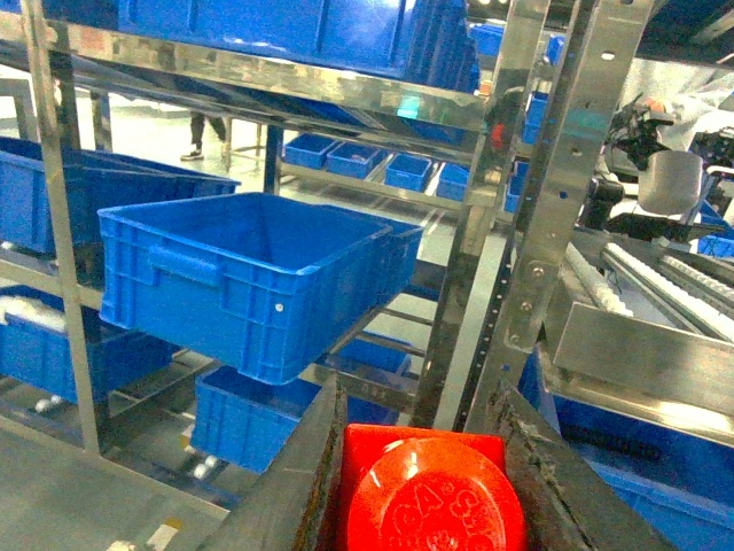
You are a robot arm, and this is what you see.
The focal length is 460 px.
What's the distance from my viewpoint to the surface at x=133, y=406? 110 centimetres
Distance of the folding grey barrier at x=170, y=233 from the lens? Folding grey barrier not found
From the viewpoint of this shot, is the surface at x=36, y=96 under 40 centimetres away? No
Find a tilted blue crate and give the pixel. x=247, y=276
